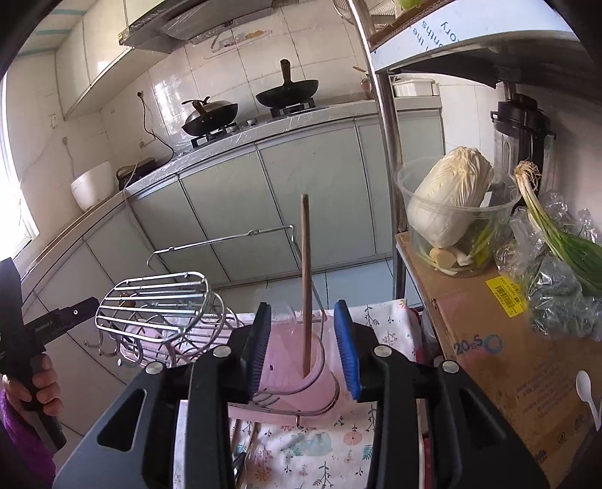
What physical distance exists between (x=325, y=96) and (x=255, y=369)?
1.47m

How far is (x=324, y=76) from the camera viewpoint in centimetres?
110.0

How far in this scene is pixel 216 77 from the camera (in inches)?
43.12

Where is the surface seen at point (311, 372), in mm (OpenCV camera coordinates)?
(7, 94, 157)

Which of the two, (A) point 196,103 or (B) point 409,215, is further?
(A) point 196,103

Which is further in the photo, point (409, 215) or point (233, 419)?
point (409, 215)

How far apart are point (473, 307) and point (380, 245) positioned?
33.18 inches

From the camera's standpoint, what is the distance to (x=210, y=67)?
1049 mm

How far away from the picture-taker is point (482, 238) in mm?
303

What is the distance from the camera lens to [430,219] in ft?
1.06

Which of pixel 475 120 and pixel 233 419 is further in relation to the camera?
pixel 475 120

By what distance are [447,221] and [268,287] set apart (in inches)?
42.05

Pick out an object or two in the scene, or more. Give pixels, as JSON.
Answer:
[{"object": "light wooden chopstick", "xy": [306, 278]}]

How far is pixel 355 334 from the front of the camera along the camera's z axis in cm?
9.4

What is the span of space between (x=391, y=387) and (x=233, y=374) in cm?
5.3

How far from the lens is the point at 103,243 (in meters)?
0.79

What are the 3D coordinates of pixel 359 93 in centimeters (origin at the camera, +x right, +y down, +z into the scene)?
(34.8, -93.3, 113.8)

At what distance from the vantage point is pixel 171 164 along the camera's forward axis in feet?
2.87
